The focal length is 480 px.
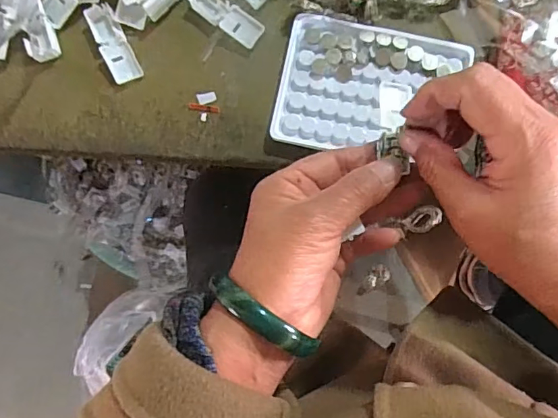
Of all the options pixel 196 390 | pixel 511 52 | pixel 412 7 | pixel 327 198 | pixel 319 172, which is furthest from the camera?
pixel 412 7

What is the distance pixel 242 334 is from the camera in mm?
245

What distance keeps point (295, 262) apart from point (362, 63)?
17.1cm

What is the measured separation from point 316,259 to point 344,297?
2.574ft

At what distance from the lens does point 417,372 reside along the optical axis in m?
0.36

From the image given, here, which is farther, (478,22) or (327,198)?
(478,22)

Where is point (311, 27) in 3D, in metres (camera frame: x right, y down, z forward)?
(0.026, -0.127, 0.352)

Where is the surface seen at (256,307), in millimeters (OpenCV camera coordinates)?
(-10, 50, 246)

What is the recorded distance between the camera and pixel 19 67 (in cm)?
38.3

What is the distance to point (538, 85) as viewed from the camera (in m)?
0.32

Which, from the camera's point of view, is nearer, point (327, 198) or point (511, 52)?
point (327, 198)

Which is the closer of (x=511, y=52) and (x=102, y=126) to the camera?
(x=511, y=52)

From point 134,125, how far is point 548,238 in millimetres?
286

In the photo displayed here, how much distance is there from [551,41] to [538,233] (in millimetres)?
178

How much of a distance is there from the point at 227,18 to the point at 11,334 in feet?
3.36

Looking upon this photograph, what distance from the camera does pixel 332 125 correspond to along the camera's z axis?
344mm

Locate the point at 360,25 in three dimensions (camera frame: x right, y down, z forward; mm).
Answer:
(60, -128, 346)

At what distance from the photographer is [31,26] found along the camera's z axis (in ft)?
1.25

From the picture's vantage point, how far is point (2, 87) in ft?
1.26

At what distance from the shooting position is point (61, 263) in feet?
3.61

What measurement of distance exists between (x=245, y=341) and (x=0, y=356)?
1.07 meters

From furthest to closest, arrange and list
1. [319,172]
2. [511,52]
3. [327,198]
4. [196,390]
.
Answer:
[511,52]
[319,172]
[327,198]
[196,390]

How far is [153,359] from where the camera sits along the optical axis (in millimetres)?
244
